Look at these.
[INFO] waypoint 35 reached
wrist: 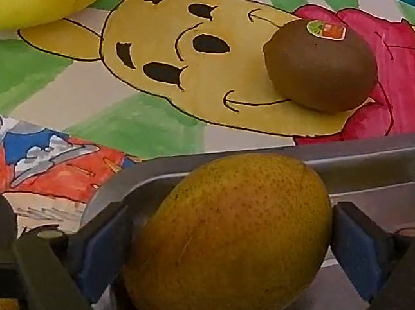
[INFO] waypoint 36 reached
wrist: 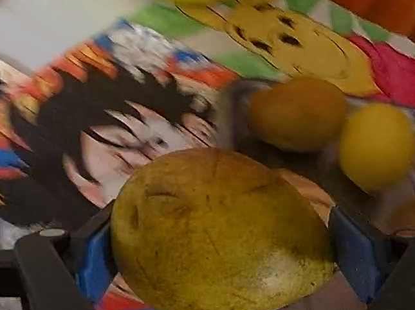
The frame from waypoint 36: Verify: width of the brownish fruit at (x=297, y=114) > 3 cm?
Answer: Yes.
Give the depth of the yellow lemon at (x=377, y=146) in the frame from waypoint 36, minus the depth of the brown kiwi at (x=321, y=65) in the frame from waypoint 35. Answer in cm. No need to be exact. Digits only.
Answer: 5
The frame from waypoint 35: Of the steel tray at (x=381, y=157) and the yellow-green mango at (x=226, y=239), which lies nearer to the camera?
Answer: yellow-green mango
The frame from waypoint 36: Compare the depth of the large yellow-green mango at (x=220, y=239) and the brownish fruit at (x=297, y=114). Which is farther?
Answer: brownish fruit
